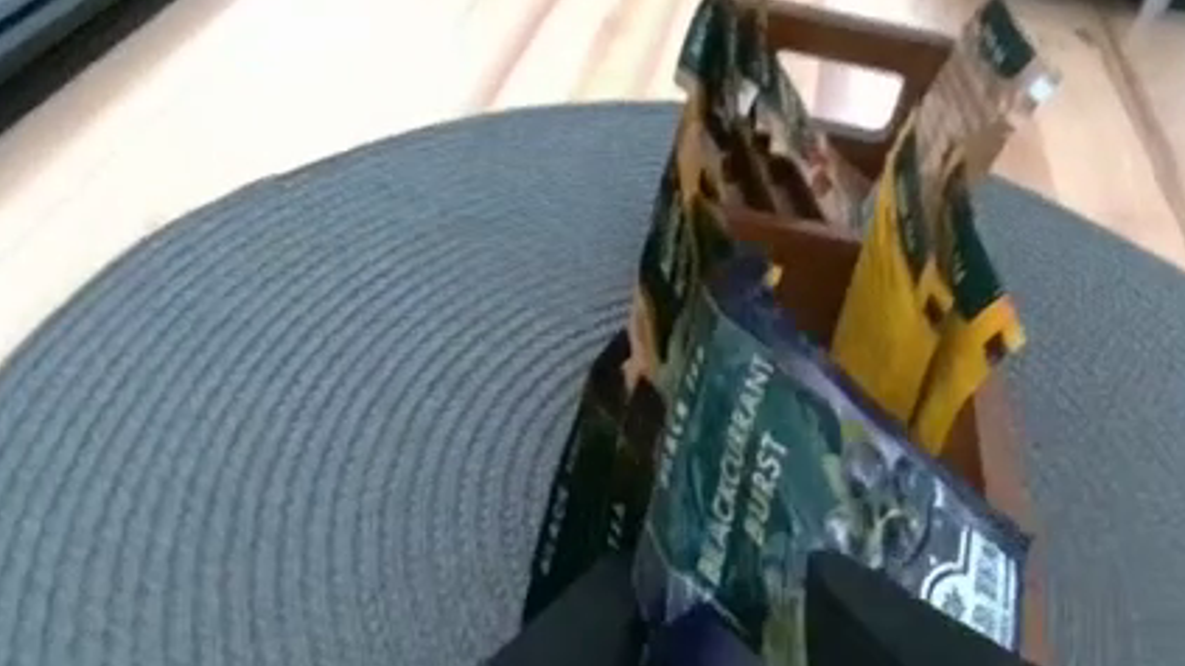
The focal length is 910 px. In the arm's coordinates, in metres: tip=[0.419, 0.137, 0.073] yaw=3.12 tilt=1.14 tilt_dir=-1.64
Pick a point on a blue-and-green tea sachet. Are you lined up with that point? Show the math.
Blue-and-green tea sachet: at (822, 499)
Where the gripper would land if lowered straight down: (730, 597)
Gap right in the image ≈ 0.008 m
Gap up in the image ≈ 0.005 m
Image right, in the arm's axes = (cos(yaw), sin(yaw)) = (cos(3.12), sin(3.12)) = (-1.000, 0.022)
Image up, in the arm's axes = (-sin(yaw), cos(yaw)) = (-0.022, -1.000)
Move = gap right × image right + gap up × image up = 0.008 × (-1.000, 0.022) + 0.005 × (-0.022, -1.000) = (-0.008, -0.005) m
Goal = tip + move = (0.419, 0.137) + (-0.008, -0.005) = (0.411, 0.132) m
Distance to move = √((-0.008)² + (-0.005)²) = 0.009 m
Lined up (within 0.02 m)? 0.009 < 0.02, so yes
